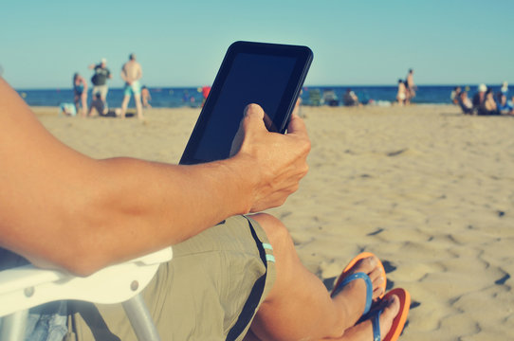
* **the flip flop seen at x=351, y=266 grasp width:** 0.1 metres
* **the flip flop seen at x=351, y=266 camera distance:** 1.9 metres
